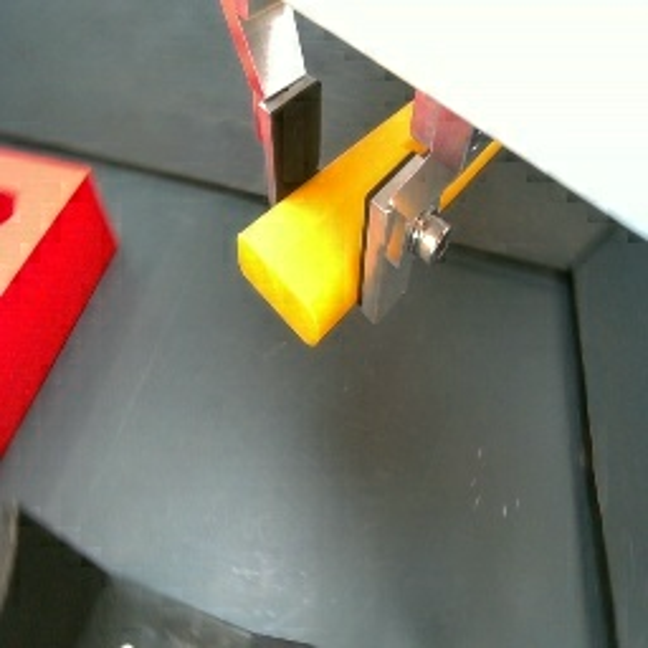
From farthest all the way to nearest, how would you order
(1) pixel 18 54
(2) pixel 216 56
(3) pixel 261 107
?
(1) pixel 18 54 > (2) pixel 216 56 > (3) pixel 261 107

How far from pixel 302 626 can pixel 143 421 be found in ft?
0.392

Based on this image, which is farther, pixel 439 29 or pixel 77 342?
pixel 77 342

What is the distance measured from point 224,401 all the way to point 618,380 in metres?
0.215

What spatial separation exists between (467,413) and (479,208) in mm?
109

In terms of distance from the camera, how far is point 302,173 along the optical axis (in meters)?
0.147

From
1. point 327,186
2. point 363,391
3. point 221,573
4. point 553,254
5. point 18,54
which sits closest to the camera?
point 327,186

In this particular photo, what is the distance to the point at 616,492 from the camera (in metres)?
0.186

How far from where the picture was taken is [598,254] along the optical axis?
0.827ft

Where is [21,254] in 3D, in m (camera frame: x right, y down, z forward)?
(-0.162, -0.029, 0.214)

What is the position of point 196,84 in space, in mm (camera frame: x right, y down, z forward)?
(-92, -137, 300)

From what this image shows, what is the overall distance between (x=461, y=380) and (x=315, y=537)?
109 mm

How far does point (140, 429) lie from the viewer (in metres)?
0.220

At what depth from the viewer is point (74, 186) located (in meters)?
0.241

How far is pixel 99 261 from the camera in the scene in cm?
26.9

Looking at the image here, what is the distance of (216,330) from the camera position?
251 mm

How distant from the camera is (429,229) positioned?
0.343ft

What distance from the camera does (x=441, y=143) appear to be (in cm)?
9.9

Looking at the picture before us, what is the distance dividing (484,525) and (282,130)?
0.552 ft

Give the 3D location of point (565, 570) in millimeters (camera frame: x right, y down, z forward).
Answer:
(118, 87, 184)

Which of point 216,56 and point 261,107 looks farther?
point 216,56

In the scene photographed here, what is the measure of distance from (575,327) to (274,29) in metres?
0.231

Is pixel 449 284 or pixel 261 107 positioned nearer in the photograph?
pixel 261 107
